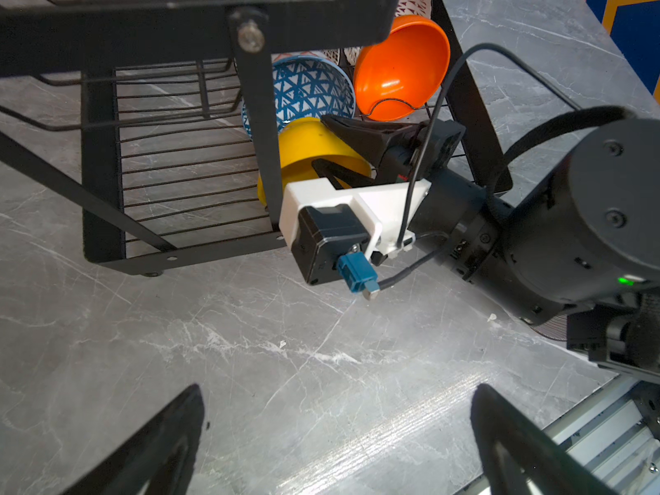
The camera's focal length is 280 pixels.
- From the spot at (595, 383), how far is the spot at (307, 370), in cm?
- Best guess: 33.8 cm.
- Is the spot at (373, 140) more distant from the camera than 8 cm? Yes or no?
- yes
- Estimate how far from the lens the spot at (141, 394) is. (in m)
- The camera is 0.270 m from the spot at (141, 394).
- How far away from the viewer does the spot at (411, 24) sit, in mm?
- I'd estimate 265 mm.
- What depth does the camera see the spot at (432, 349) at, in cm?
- Roughly 30.6 cm.
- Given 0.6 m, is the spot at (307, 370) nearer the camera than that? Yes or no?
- yes
